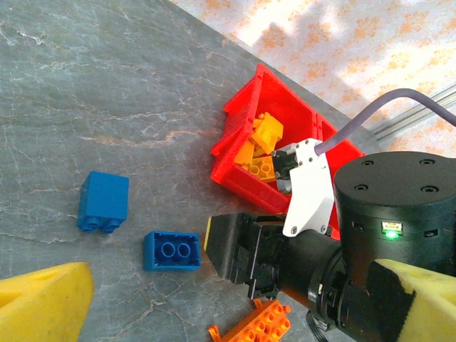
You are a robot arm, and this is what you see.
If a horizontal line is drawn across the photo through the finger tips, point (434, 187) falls above it.
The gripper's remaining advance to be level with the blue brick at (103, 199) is 0.121 metres.
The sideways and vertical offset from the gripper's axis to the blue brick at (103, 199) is 0.100 metres left and 0.046 metres down.
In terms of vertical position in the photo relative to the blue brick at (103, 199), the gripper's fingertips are further down.
